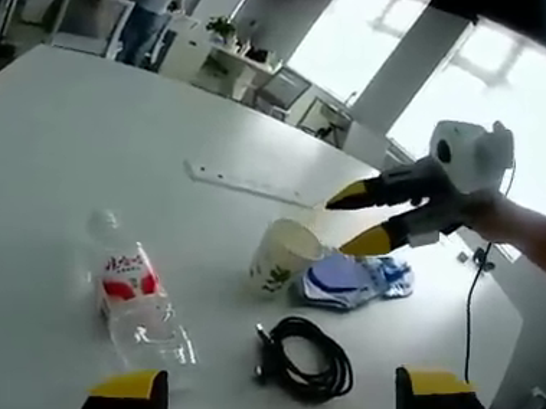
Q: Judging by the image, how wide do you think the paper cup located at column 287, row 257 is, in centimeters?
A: Something like 5.9cm.
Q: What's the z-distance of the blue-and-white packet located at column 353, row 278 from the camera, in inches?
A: Approximately 19.6in.
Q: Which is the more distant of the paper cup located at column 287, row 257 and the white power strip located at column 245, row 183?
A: the white power strip
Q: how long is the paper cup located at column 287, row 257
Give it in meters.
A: Probably 0.093m.
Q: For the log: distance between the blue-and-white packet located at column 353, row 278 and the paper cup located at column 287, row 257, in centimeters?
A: Best guess: 21.2cm.
